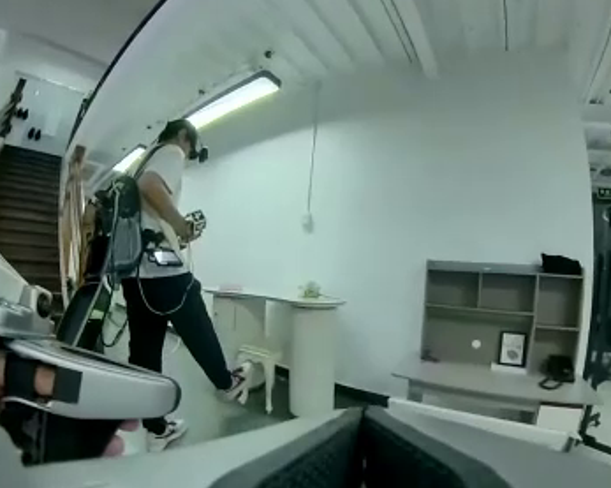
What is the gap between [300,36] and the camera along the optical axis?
5.905 ft

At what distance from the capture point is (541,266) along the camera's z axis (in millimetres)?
1076

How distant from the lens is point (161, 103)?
2.678 metres

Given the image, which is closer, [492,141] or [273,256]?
[492,141]

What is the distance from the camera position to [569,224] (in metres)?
1.024

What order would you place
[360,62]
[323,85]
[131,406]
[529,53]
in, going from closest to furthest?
[131,406] < [529,53] < [360,62] < [323,85]

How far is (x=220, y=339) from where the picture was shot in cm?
185.7

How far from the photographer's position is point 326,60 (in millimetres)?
2037

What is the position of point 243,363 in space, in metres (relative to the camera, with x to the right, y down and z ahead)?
(-0.427, 0.773, 1.663)

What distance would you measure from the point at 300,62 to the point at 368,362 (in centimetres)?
242.7

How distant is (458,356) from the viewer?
1.303 metres

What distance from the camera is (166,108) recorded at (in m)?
2.789

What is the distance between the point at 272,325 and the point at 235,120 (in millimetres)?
2286

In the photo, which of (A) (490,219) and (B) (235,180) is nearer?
(A) (490,219)

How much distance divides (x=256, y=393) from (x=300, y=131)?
7.115ft

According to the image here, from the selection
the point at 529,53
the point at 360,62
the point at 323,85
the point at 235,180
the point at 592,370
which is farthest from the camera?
the point at 235,180

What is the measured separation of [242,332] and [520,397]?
5.611 ft

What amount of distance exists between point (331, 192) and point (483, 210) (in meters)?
1.090

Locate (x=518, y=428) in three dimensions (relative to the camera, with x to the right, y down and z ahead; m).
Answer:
(0.445, 0.398, 0.371)

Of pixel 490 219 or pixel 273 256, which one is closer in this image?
pixel 490 219

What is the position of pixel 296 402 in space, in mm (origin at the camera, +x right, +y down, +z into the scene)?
(-83, 942, 1443)

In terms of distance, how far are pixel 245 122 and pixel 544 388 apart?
10.914ft

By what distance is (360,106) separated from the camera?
1.986 meters
